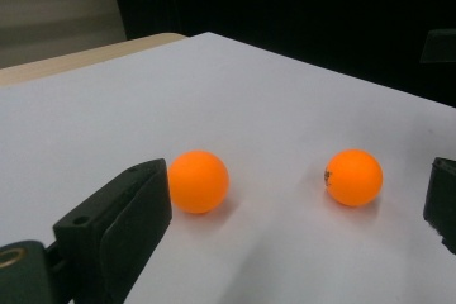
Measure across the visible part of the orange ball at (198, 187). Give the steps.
True size ≈ 3.8 cm
Edges: (198, 151), (198, 213)
Size in the image = 213 − 151 = 62 px
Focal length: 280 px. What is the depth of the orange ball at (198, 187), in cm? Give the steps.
Distance = focal length × true size ÷ size in the image = 280 × 3.8 ÷ 62 = 17.2 cm
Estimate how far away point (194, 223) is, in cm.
17.7
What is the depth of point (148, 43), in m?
0.472
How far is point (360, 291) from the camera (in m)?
0.154
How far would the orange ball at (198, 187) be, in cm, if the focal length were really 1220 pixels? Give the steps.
Distance = focal length × true size ÷ size in the image = 1220 × 3.8 ÷ 62 = 74.8 cm
